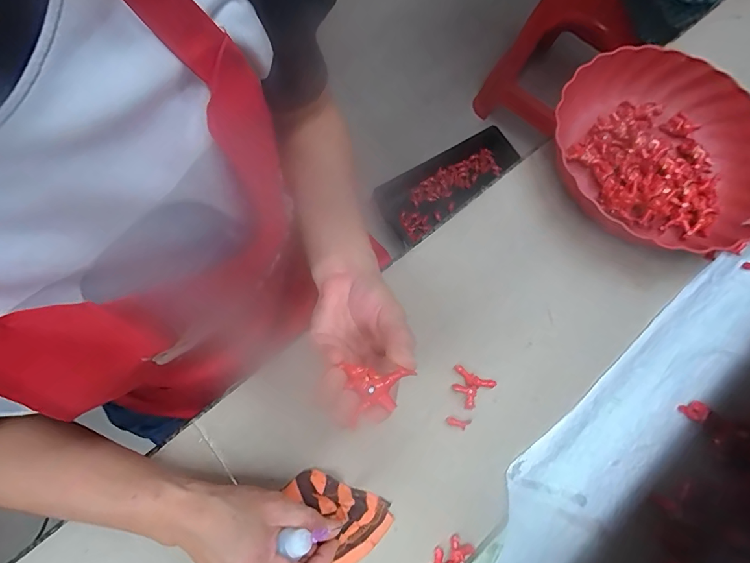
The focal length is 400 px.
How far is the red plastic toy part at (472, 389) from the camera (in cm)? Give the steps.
Endpoints: (454, 366), (495, 385)
True span ~ 4.4 cm
Span in the image = sqrt((495 - 454)**2 + (385 - 366)**2) = 45 px
Depth = focal length * true span / span in the image = 400 * 4.4 / 45 = 39.1 cm
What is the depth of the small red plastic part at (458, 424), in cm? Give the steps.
Endpoints: (445, 419), (470, 424)
True span ~ 2.4 cm
Span in the image = sqrt((470 - 445)**2 + (424 - 419)**2) = 25 px
Depth = focal length * true span / span in the image = 400 * 2.4 / 25 = 38.4 cm
